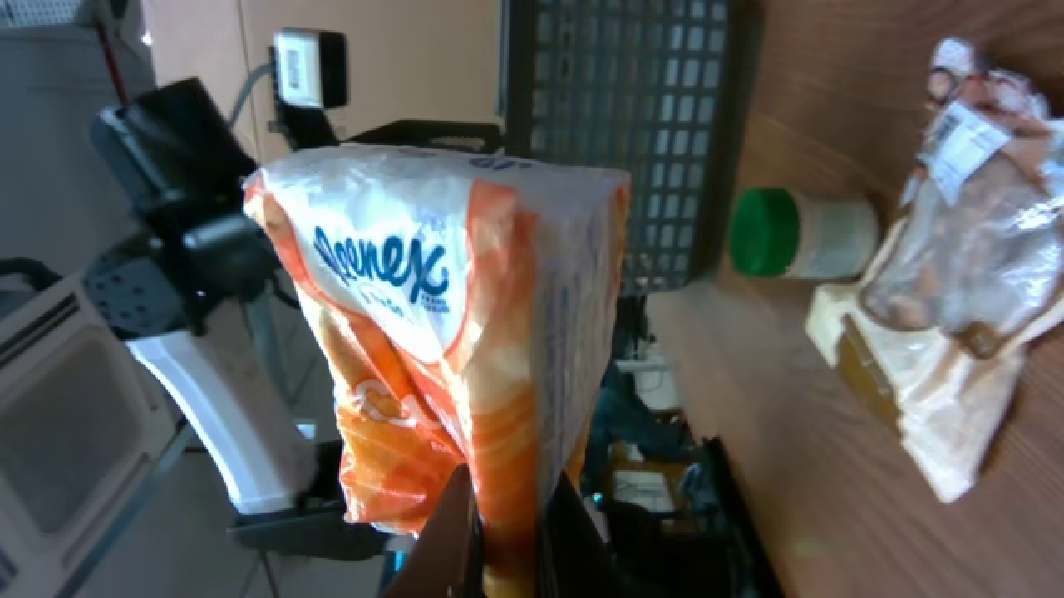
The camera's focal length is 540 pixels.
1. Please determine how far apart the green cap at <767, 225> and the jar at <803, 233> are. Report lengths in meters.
Close to 0.025 m.
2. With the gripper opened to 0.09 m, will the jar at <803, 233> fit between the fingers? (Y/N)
Y
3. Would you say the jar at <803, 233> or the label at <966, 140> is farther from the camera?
That would be the jar.
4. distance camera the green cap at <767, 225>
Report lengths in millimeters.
It's 375 mm away.
